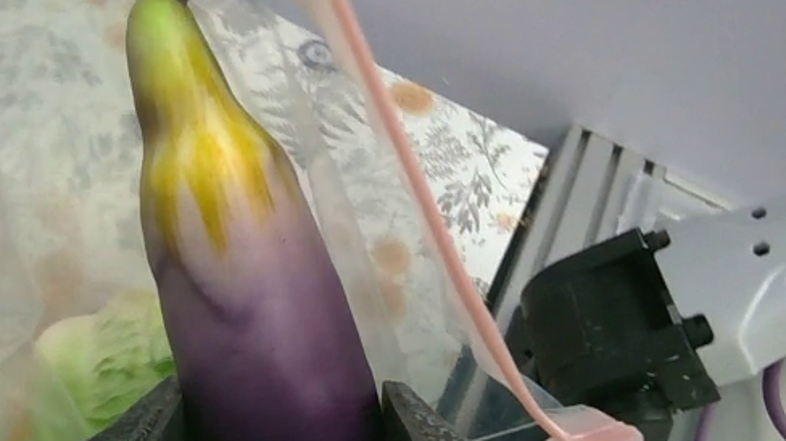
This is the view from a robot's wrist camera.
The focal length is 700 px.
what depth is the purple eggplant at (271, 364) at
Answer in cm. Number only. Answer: 12.1
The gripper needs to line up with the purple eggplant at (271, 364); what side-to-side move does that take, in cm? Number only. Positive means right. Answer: -0.2
